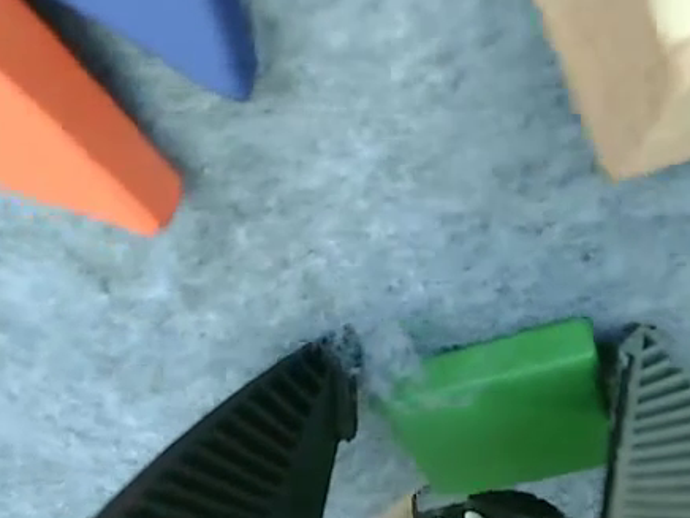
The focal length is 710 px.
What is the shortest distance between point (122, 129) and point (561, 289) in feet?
0.236

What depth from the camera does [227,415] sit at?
104mm

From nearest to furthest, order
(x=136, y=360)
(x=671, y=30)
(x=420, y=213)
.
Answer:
(x=671, y=30) < (x=420, y=213) < (x=136, y=360)

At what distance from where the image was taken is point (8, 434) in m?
0.140

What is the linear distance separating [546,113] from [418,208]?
0.023m

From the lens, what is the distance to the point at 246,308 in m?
0.120

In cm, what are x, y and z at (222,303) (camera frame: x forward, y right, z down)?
(11.9, -2.0, 0.7)

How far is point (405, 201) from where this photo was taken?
105 millimetres

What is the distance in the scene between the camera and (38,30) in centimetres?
8.0

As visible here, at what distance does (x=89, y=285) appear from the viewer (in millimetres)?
115

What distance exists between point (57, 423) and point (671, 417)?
10.7 cm

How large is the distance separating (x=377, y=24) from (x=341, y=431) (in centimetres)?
7.2

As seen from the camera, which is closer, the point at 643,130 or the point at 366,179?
the point at 643,130

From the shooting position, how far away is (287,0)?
84 millimetres

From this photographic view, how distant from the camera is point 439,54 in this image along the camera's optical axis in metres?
0.089

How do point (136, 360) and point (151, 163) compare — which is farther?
point (136, 360)

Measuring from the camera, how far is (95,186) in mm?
88

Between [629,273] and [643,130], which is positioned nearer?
[643,130]

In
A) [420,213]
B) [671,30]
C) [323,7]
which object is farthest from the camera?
[420,213]

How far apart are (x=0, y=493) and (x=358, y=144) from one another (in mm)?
112

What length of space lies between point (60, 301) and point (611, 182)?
0.087 metres

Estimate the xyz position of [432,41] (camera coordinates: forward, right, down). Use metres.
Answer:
(0.088, 0.011, -0.027)

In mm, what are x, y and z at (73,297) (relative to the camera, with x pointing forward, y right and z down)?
(117, -43, 6)
